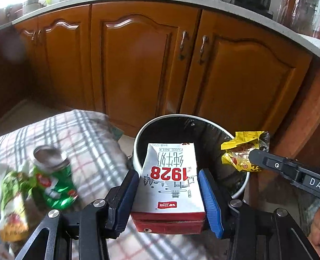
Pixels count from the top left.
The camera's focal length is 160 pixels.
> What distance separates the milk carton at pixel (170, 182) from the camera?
Approximately 4.4in.
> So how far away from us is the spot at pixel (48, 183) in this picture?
Maybe 6.6in.
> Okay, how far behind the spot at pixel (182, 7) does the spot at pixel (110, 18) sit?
Roughly 3.4in farther from the camera.
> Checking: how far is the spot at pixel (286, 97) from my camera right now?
Looks like 19.3in.
